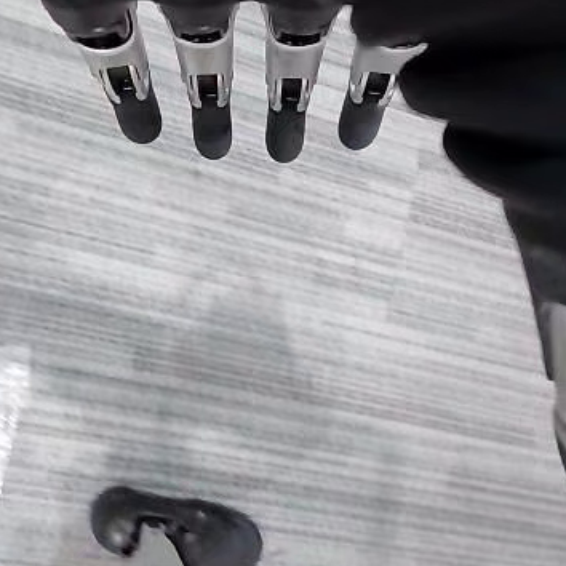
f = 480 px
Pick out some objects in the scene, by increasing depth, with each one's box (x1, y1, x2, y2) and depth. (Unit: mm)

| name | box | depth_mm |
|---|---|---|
| black caster wheel | [112, 74, 161, 144] | 166 |
| black caster wheel | [339, 94, 384, 150] | 174 |
| black caster wheel | [192, 99, 232, 160] | 178 |
| black caster wheel | [265, 101, 305, 163] | 179 |

